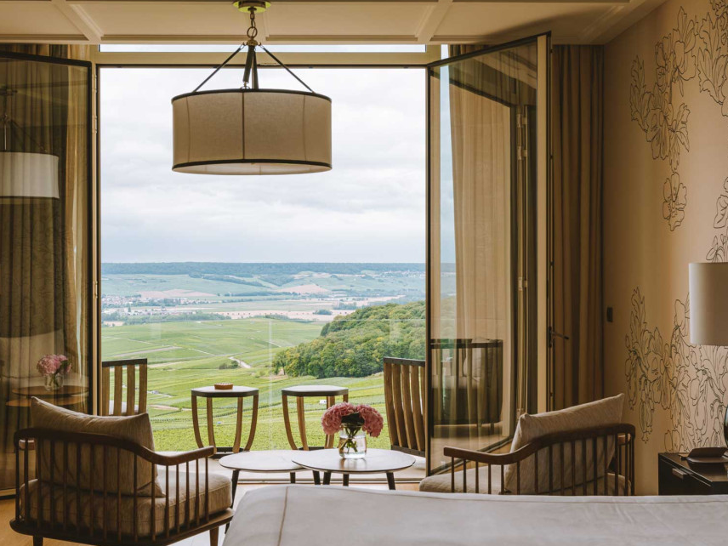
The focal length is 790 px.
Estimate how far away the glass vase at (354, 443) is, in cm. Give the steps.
Endpoints: (348, 428), (348, 459)
Physical size: about 16.2 cm
Size in the image = 459 - 428 = 31 px
Distance = focal length * physical size / size in the image = 790 * 16.2 / 31 = 412.8 cm
